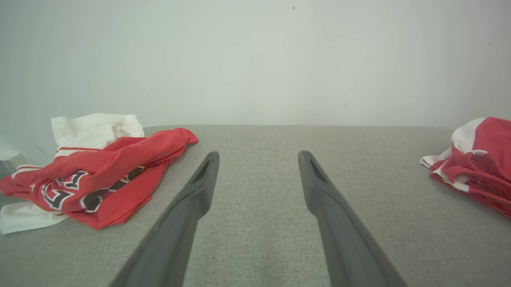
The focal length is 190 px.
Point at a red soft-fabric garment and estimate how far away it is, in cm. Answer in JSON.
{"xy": [96, 184], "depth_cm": 19.5}
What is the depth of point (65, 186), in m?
0.194
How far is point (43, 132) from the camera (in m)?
0.630
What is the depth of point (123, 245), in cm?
19.4
